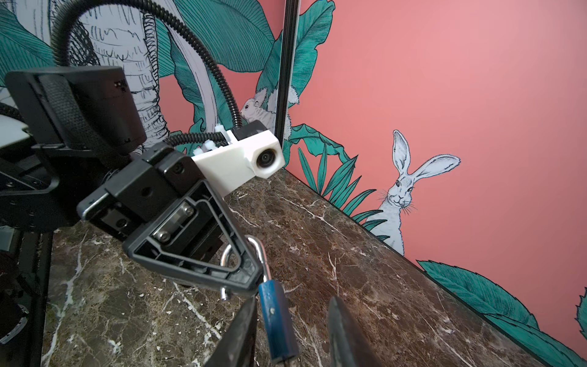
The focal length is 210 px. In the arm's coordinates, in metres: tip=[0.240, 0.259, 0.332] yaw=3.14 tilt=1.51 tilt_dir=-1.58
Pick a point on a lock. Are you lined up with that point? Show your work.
Lock: pixel (276, 316)
Going straight down, the gripper lands at: (283, 330)
Error right in the picture ≈ -0.004 m
Error up in the picture ≈ 0.005 m
Picture right, in the arm's axes = (cos(yaw), sin(yaw)) = (cos(3.14), sin(3.14)) = (-1.000, 0.002)
Picture up, in the arm's axes = (-sin(yaw), cos(yaw)) = (-0.002, -1.000)
Move = error right * picture right + error up * picture up = -0.004 * (-1.000, 0.002) + 0.005 * (-0.002, -1.000) = (0.004, -0.005) m
Goal = tip + move = (0.240, 0.259) + (0.004, -0.005) = (0.244, 0.254) m
Distance to move = sqrt(0.004^2 + (-0.005)^2) = 0.006 m
Lined up (within 0.02 m)? 0.006 < 0.02, so yes
